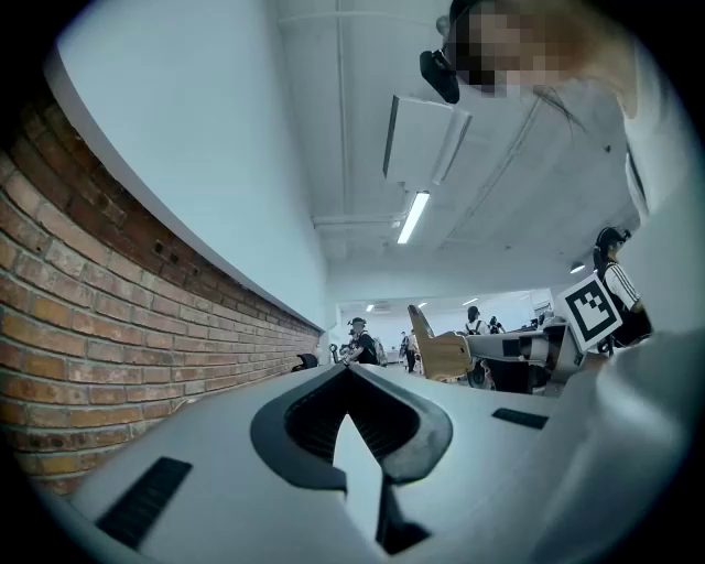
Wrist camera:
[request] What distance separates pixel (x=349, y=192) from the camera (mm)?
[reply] It's roughly 2381mm from the lens.
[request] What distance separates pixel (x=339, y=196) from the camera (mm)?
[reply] It's roughly 2361mm from the lens.
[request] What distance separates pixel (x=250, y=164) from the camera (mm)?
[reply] It's roughly 702mm from the lens.
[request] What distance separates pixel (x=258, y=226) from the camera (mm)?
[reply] It's roughly 849mm from the lens.
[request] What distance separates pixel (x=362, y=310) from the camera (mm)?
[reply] It's roughly 4947mm from the lens.
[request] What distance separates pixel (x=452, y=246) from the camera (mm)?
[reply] It's roughly 3970mm from the lens.
